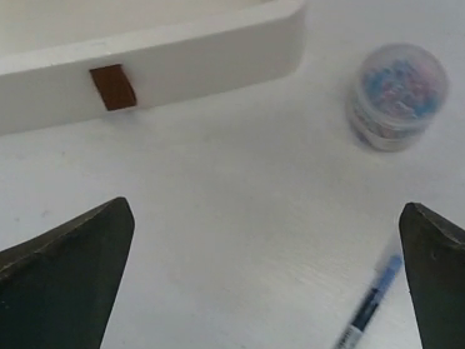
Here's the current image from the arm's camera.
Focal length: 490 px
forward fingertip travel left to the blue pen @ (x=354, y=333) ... 3.0 centimetres
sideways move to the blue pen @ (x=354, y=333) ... right 5.0 centimetres
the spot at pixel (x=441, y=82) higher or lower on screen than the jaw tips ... higher
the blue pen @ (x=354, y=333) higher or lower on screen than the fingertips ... lower
